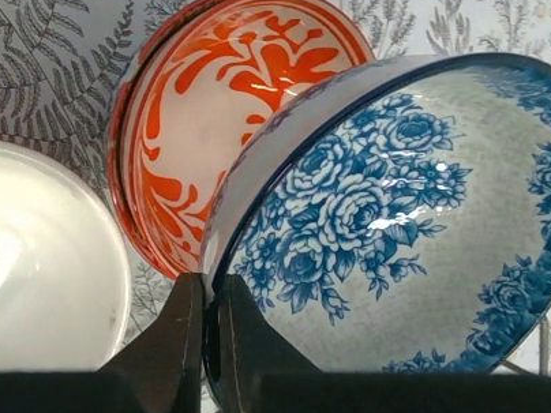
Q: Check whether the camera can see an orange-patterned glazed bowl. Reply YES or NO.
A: YES
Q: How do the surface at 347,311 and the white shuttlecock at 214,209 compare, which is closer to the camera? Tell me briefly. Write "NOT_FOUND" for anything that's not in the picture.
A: NOT_FOUND
